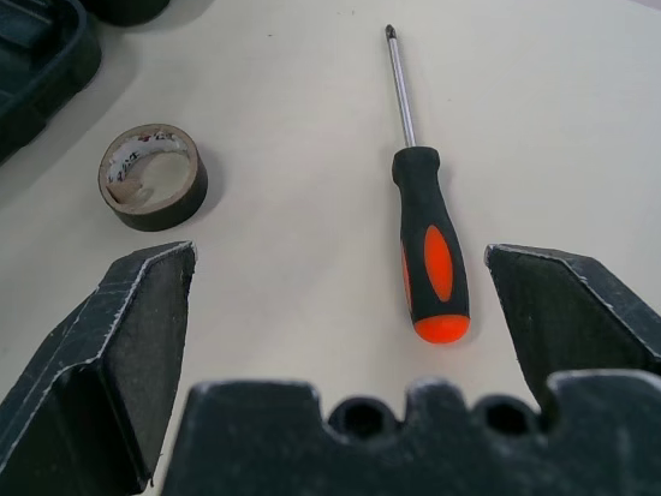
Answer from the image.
- viewer distance to the screwdriver: 19.7 centimetres
- sensor-to-point (158, 118) distance: 24.9 centimetres
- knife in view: no
